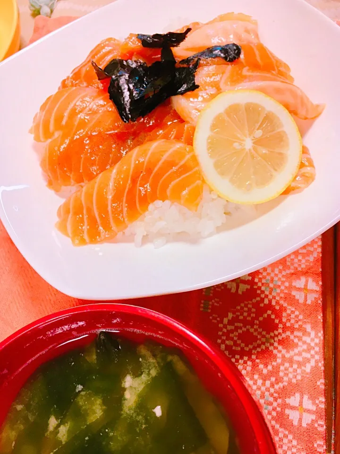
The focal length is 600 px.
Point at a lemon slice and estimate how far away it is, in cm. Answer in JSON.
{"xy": [247, 146], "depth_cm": 30.4}
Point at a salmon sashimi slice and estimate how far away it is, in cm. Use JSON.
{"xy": [242, 82], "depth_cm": 32.1}
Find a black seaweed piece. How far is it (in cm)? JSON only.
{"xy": [145, 83], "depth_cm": 32.4}
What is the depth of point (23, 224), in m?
0.32
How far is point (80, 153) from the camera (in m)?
0.33
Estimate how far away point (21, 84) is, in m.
0.36
